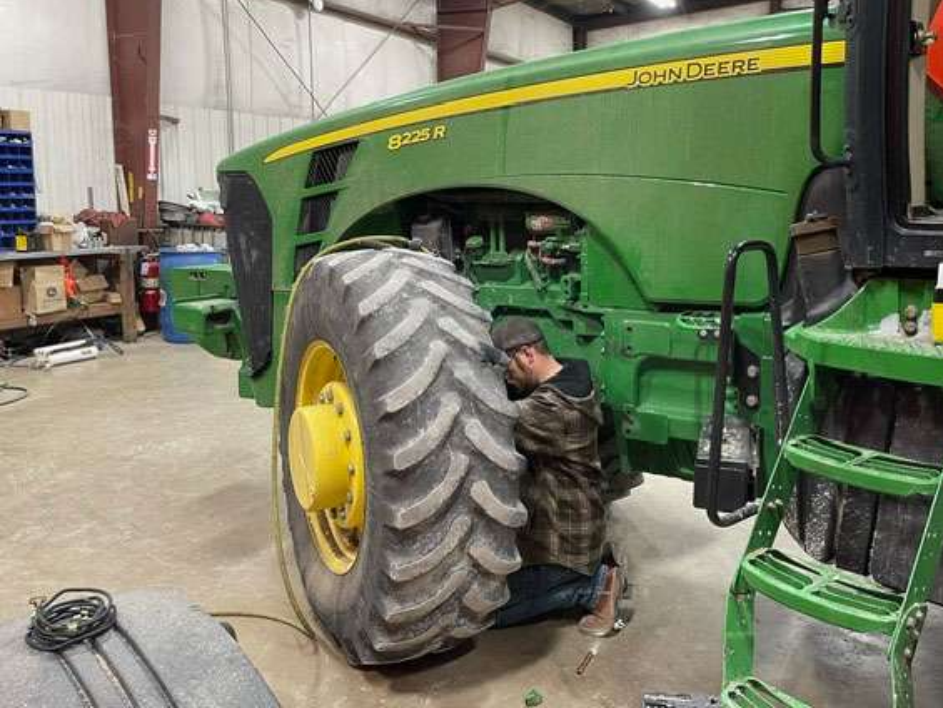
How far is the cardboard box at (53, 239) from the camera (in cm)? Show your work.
Opposite edges: (39, 236), (73, 236)
Physical size: about 32.1 cm
Size in the image = 73 - 39 = 34 px
Focal length: about 850 px
Distance = focal length * physical size / size in the image = 850 * 32.1 / 34 = 802.5 cm
